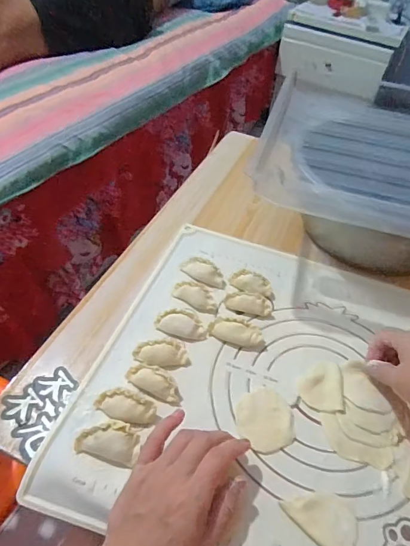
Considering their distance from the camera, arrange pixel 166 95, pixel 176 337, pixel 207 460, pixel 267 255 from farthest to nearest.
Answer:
pixel 166 95
pixel 267 255
pixel 176 337
pixel 207 460

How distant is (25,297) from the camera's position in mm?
873

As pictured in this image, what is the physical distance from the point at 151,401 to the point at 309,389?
0.557 feet

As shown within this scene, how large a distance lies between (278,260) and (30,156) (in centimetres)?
54.7

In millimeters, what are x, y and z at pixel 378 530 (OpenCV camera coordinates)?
(149, 222, 341)

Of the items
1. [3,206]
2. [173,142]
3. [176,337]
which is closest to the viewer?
[176,337]

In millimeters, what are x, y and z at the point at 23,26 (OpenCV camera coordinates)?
(-462, -628, 1009)

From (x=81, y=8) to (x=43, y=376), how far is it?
1.11 m

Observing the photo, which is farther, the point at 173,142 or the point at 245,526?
the point at 173,142

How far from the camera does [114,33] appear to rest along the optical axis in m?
1.20

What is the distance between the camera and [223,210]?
24.94 inches

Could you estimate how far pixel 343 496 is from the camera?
1.167 ft

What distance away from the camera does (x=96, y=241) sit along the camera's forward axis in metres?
1.04

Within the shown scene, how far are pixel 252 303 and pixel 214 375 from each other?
0.10 metres

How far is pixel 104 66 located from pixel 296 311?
89.7 cm

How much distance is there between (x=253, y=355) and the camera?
45.1 cm

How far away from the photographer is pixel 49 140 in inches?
32.44

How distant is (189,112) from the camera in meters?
1.24

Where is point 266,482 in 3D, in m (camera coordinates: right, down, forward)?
(0.056, 0.192, 0.361)

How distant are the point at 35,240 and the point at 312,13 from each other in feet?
4.83

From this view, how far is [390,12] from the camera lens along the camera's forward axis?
65.34 inches

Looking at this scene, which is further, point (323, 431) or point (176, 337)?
point (176, 337)

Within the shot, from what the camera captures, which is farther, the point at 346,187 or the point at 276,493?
the point at 346,187
